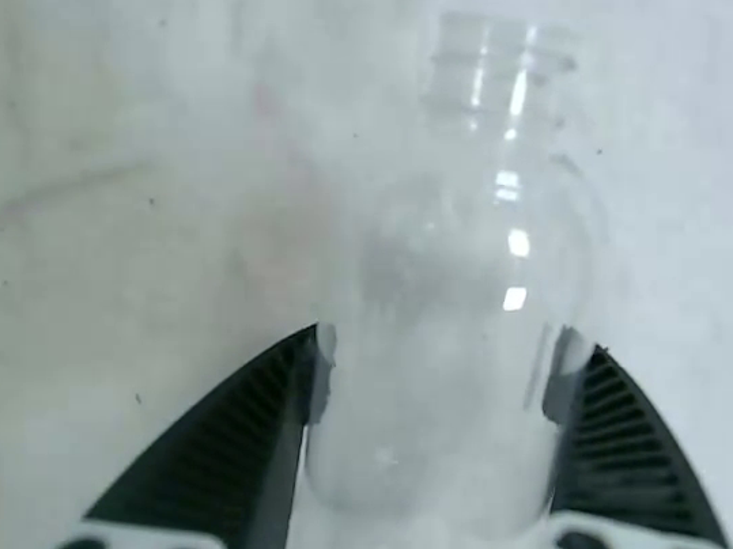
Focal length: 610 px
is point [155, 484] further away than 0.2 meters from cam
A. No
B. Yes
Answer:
A
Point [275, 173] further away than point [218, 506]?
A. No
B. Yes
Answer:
B
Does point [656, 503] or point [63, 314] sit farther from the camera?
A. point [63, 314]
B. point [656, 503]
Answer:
A
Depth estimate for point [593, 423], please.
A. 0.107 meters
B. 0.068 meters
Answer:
A
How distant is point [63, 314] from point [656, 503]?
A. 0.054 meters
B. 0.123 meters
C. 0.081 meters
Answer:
B
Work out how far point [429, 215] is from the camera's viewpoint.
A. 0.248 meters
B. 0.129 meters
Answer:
B
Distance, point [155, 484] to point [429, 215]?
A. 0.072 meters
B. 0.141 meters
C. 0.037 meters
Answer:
A
